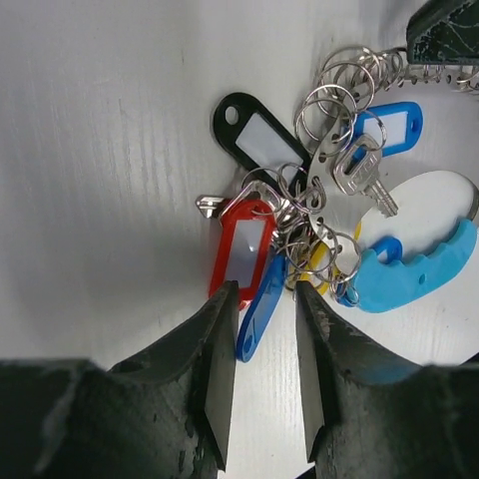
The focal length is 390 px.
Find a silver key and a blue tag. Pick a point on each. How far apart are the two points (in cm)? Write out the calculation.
Silver key: at (360, 172), depth ≈ 16.5 cm
Blue tag: at (261, 317), depth ≈ 14.7 cm
Gap in the image plane ≈ 7.1 cm
Depth gap = 16.5 - 14.7 = 1.8 cm
Straight-line distance = √(gap in the image plane² + depth gap²) = √(7.1² + 1.8²) = 7.3 cm
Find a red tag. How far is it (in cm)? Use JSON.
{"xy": [242, 249], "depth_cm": 14.5}
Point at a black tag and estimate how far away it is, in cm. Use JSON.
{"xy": [257, 135], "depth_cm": 14.1}
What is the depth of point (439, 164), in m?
0.212
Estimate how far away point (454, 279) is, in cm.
26.1
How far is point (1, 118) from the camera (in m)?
0.097
